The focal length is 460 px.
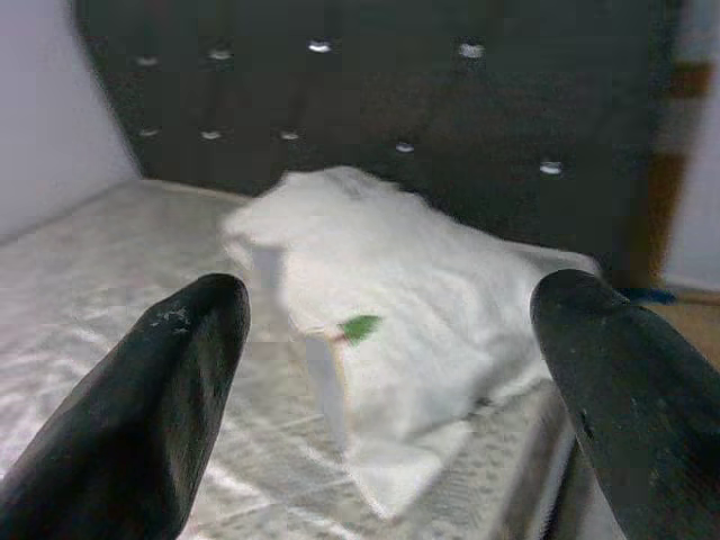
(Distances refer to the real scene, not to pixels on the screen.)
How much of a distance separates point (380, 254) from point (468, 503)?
31.3 centimetres

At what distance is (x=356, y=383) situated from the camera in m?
0.52

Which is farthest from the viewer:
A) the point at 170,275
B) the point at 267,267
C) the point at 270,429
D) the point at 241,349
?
the point at 170,275

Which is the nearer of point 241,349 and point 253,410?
point 241,349

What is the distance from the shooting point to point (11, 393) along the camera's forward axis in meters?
0.74

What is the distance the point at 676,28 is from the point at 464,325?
1.559 feet

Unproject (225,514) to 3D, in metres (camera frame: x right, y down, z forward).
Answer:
(-0.157, 0.276, 0.515)

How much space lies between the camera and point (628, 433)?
0.231 feet

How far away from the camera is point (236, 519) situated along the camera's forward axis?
1.672ft

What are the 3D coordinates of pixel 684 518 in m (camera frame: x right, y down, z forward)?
(0.043, 0.033, 0.061)

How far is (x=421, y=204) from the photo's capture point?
0.74m

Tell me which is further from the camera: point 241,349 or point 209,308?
point 241,349

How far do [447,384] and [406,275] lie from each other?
145 mm

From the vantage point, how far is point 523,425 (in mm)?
555

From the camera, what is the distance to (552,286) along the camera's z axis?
0.10 metres

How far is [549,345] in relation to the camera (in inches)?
3.81

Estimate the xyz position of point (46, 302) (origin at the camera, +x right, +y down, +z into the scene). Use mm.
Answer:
(-666, 63, 951)

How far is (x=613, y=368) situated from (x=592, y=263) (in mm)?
818

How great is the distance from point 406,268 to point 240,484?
1.093ft

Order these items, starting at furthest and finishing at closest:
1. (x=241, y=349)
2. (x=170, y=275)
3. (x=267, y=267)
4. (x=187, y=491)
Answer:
(x=170, y=275) > (x=267, y=267) > (x=241, y=349) > (x=187, y=491)

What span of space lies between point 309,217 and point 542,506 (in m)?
0.51

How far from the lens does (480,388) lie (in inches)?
21.46

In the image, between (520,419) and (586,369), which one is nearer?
(586,369)
